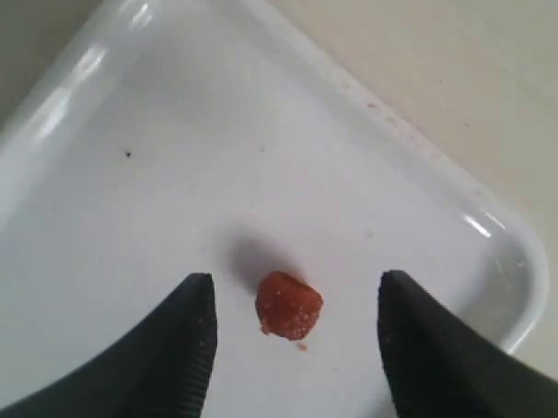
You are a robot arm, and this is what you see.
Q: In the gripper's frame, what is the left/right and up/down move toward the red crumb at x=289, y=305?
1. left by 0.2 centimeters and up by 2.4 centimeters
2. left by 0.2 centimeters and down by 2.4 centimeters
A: 2
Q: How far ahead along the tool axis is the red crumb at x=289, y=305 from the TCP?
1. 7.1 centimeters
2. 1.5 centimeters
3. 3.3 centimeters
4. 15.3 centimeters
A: 3
